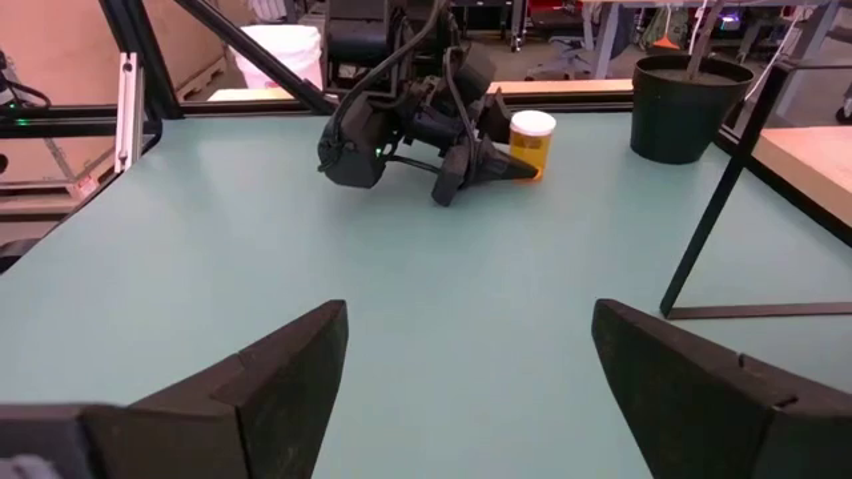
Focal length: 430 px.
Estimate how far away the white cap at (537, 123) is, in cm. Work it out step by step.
Real size ≈ 4.4 cm
Edges: (511, 123), (555, 123)
Size in the image = 555 − 511 = 44 px
Depth = focal length × real size ÷ size in the image = 430 × 4.4 ÷ 44 = 43.0 cm
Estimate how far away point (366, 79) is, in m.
0.363
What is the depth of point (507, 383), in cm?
27.1
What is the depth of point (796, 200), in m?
0.424
